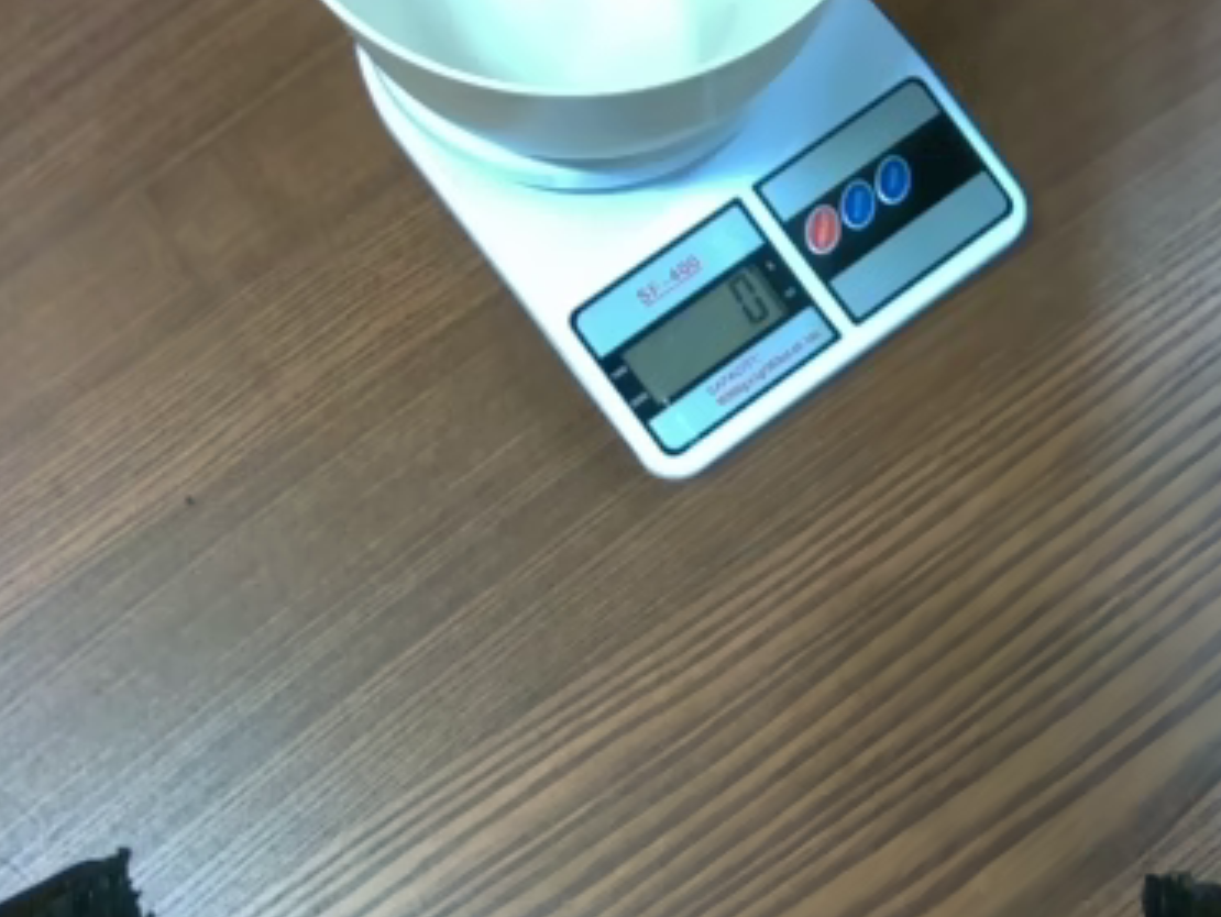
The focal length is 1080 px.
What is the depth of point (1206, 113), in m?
0.367
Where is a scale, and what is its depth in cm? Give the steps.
Location: (711, 265)
Edge pixels: (510, 284), (877, 9)
Size in pixels = sqrt((877 - 510)**2 + (284 - 9)**2) = 459 px
True size ~ 15.0 cm
Distance from the camera = focal length * true size / size in pixels = 1080 * 15.0 / 459 = 35.3 cm
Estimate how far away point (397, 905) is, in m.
0.324
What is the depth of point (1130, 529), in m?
0.344
